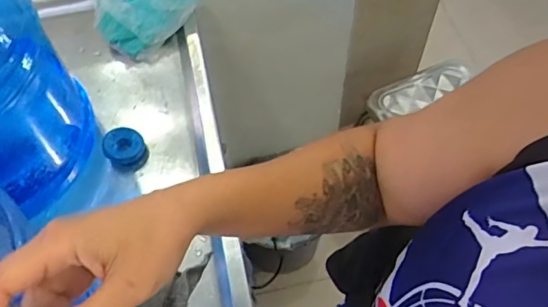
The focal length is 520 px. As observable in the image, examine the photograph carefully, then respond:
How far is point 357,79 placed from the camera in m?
1.499

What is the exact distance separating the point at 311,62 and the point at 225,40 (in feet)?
0.671

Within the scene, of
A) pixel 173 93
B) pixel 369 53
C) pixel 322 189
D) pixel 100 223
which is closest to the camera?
pixel 100 223

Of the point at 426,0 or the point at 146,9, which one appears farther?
the point at 426,0

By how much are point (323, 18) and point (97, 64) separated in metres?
0.437

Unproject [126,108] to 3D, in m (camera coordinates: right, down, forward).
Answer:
(-0.216, -0.067, 0.755)

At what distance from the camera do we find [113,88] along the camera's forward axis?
2.531ft

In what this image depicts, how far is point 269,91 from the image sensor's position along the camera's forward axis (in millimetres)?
1096

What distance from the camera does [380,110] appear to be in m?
1.231

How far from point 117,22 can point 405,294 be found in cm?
62.2

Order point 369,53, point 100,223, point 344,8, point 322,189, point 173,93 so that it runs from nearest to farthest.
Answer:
point 100,223 < point 322,189 < point 173,93 < point 344,8 < point 369,53

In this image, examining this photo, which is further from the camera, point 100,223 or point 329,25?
point 329,25

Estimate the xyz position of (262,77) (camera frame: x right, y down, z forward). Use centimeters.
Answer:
(-2.5, -15.8, 106.1)

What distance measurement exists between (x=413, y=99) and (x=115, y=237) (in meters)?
1.021

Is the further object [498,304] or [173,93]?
[173,93]

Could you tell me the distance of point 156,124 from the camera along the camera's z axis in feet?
2.448

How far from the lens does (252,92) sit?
1.086 meters

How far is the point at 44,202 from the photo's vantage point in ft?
2.187

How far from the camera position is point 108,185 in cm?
69.6

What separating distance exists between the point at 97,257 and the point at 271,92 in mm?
834

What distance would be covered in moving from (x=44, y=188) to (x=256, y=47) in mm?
499

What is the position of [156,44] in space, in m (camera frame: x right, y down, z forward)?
(-0.181, -0.168, 0.790)

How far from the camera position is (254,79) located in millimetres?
1063
